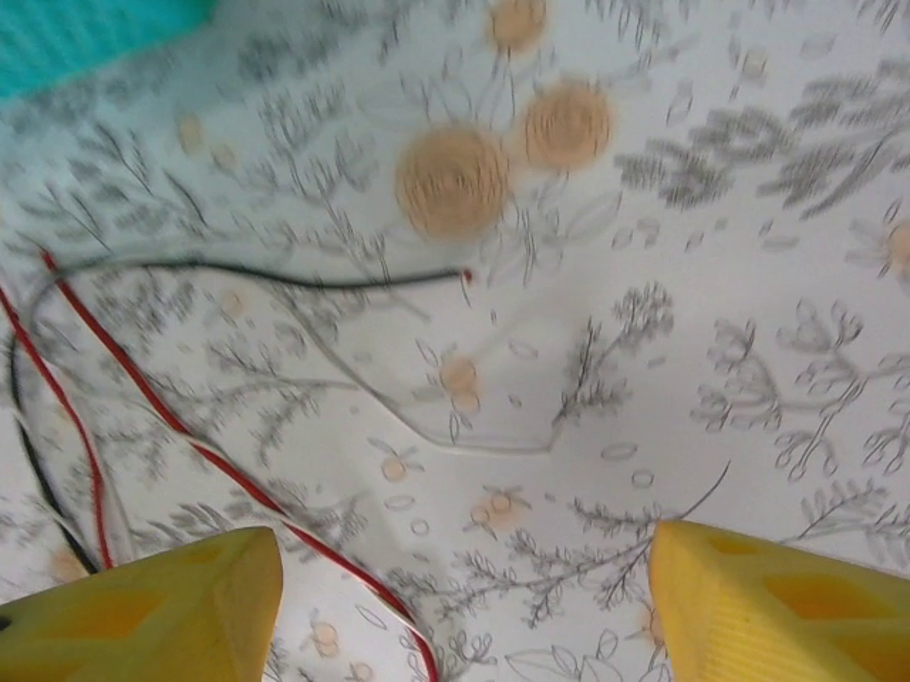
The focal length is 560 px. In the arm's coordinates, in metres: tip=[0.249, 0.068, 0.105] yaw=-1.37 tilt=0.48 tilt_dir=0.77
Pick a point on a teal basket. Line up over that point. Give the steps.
Teal basket: pixel (51, 39)
Spot straight below the gripper: (540, 434)
Error right in the image ≈ -0.152 m
Error up in the image ≈ 0.134 m
Image right, in the arm's axes = (cos(yaw), sin(yaw)) = (cos(-1.37), sin(-1.37)) = (0.199, -0.980)
Image up, in the arm's axes = (-sin(yaw), cos(yaw)) = (0.980, 0.199)
Move = error right * image right + error up * image up = -0.152 * (0.199, -0.980) + 0.134 * (0.980, 0.199) = (0.101, 0.176) m
Target = tip + move = (0.249, 0.068) + (0.101, 0.176) = (0.350, 0.244) m
Length of the move = sqrt(0.101^2 + 0.176^2) = 0.203 m
Lined up already (within 0.02 m)? 0.203 >= 0.02, so no
